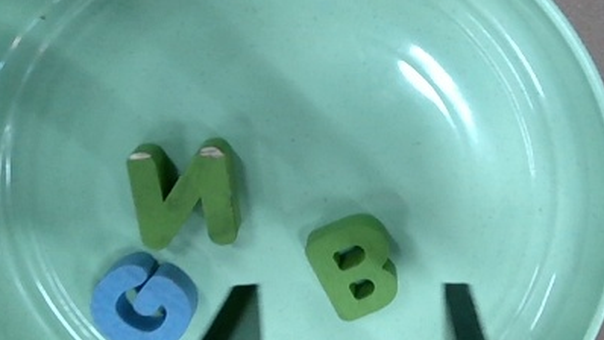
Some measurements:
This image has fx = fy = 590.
To keep clear of the green letter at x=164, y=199, should the operator jog the gripper to the left or right, as seen in the camera image?
Answer:
right
From the camera's point of view, which way should the gripper move to get away from the green letter, left or right?
Answer:
right
